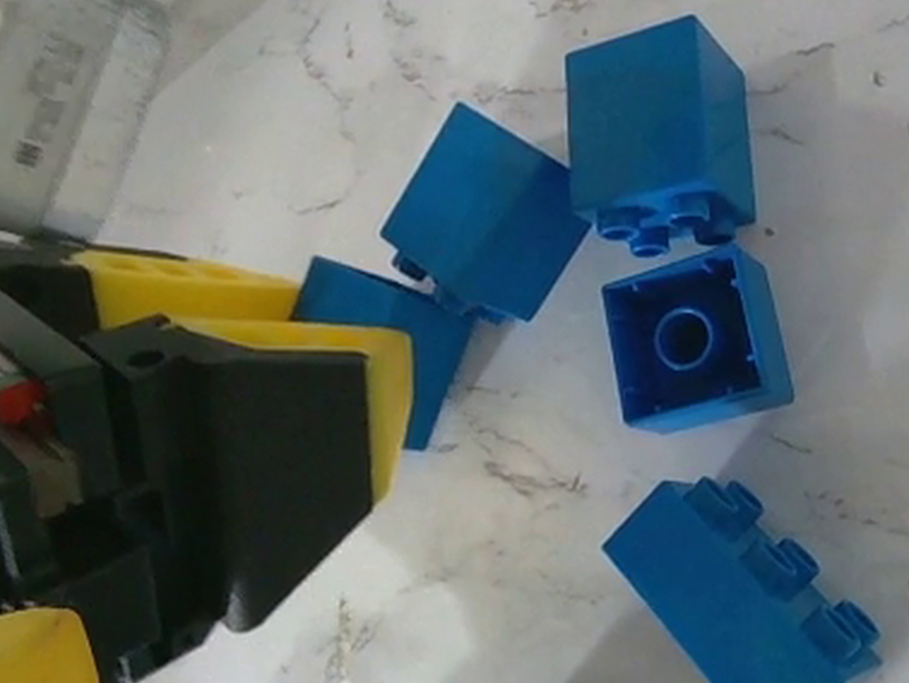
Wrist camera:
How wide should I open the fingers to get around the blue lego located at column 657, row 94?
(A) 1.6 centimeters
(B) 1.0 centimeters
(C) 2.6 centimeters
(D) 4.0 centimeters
D
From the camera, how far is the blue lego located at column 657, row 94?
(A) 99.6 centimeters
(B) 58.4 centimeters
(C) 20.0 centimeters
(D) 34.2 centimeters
C
